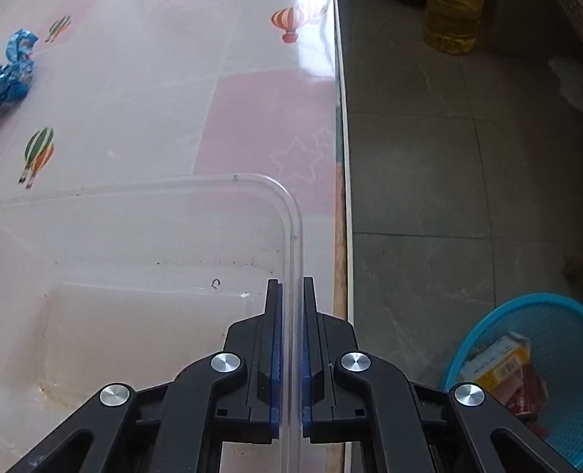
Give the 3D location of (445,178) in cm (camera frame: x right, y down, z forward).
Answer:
(31.1, -11.3, 68.2)

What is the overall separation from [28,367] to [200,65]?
219mm

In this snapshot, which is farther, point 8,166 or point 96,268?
point 8,166

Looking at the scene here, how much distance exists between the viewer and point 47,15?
0.335 metres

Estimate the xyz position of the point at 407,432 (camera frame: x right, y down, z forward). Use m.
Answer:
(0.022, 0.038, 0.061)

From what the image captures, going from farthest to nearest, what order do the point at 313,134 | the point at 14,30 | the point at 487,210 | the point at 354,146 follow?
the point at 354,146 > the point at 487,210 > the point at 14,30 > the point at 313,134

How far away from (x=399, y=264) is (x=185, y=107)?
1.687 ft

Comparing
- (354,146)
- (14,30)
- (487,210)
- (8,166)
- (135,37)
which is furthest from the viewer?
(354,146)

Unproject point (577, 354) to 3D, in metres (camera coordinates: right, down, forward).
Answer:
(0.387, 0.172, 0.363)

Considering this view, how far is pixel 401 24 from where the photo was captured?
89.3 centimetres

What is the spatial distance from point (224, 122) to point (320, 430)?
16.8 centimetres

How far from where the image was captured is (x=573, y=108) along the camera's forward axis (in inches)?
27.11

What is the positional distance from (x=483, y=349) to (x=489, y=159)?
0.438m

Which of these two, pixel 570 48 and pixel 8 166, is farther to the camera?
pixel 570 48

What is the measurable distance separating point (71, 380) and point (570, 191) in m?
0.878

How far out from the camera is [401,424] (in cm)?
6.3

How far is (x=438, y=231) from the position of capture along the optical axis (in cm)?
64.2

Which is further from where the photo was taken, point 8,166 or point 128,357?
point 8,166

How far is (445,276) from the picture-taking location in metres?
0.607

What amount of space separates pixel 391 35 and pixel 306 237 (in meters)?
0.951

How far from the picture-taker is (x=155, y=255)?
16.2 cm

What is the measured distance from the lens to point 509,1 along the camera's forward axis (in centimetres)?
63.3

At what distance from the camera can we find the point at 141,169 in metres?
0.190
